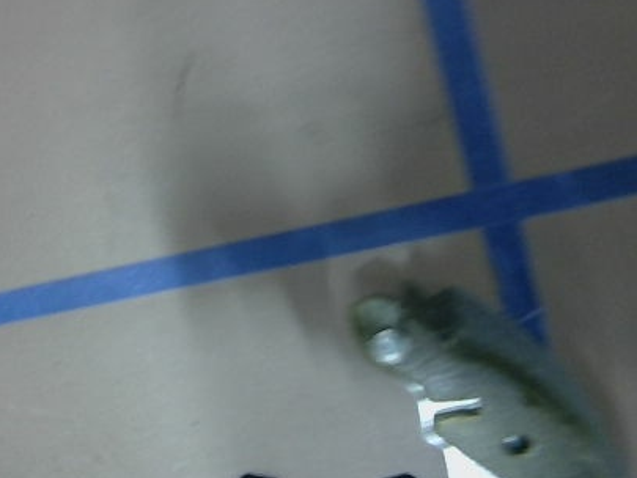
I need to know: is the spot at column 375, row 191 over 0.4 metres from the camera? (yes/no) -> no
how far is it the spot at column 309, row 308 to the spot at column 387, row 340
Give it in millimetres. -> roughly 29 millimetres
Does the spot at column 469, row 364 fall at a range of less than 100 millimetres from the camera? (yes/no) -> no
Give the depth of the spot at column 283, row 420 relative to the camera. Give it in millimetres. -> roughly 212 millimetres
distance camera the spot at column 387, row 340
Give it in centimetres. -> roughly 18 centimetres
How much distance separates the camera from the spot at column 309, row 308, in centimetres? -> roughly 20 centimetres
